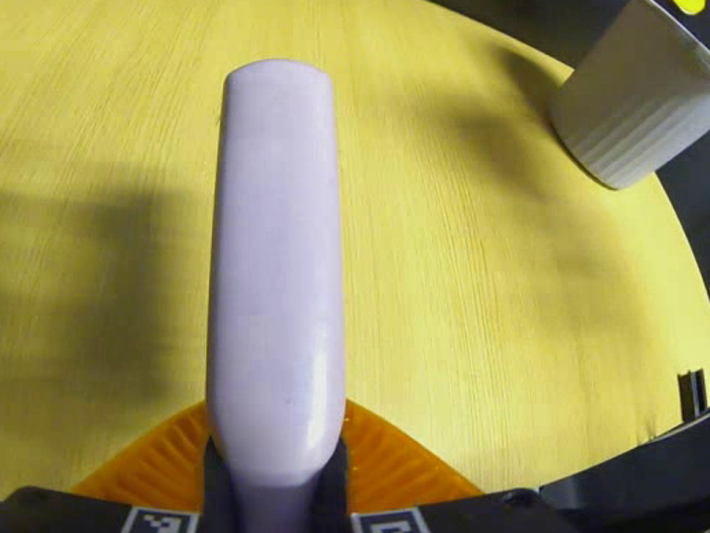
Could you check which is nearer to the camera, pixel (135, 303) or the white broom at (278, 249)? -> the white broom at (278, 249)
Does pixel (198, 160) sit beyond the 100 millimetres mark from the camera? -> yes
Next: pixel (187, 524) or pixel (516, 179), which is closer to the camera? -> pixel (187, 524)
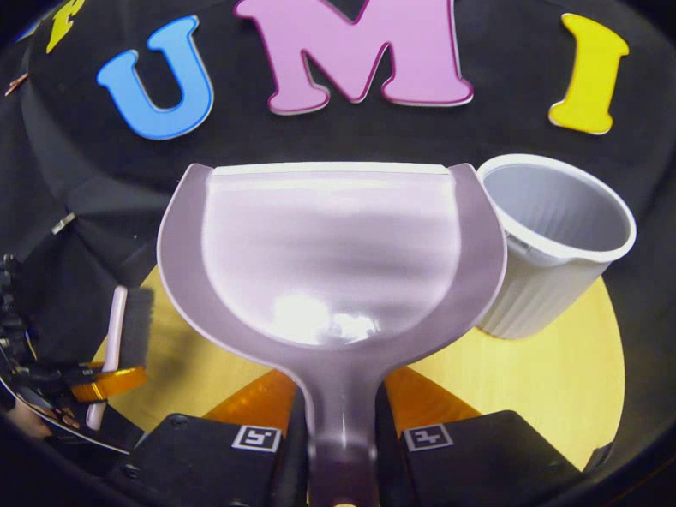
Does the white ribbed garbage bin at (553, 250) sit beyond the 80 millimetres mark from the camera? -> yes
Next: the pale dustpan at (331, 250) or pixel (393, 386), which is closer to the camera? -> pixel (393, 386)
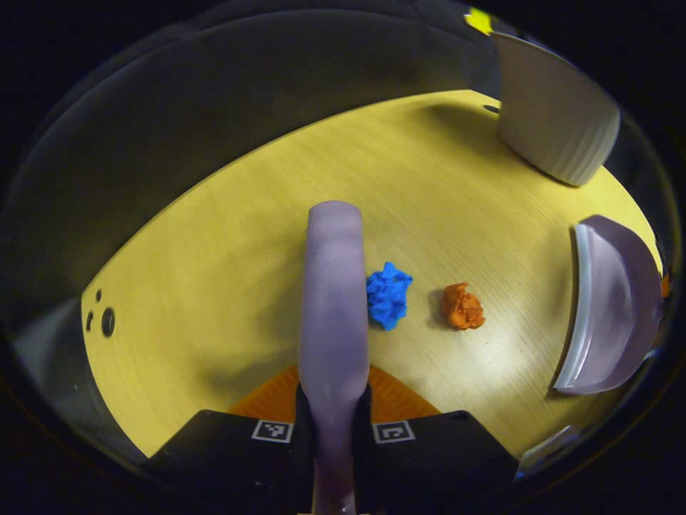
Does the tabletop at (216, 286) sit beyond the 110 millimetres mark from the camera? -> yes
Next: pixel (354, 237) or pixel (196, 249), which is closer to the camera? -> pixel (354, 237)
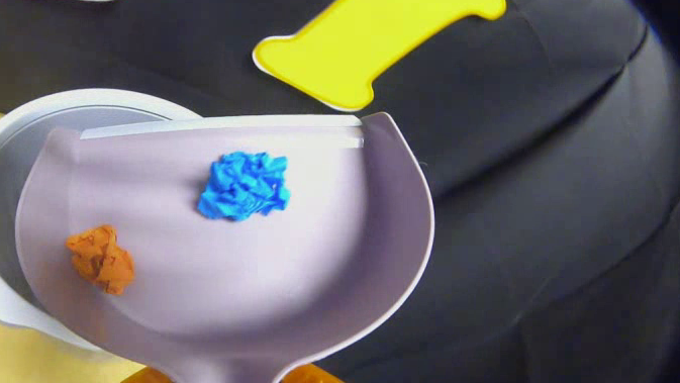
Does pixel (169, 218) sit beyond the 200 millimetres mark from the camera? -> no
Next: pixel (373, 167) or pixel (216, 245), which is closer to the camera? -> pixel (216, 245)
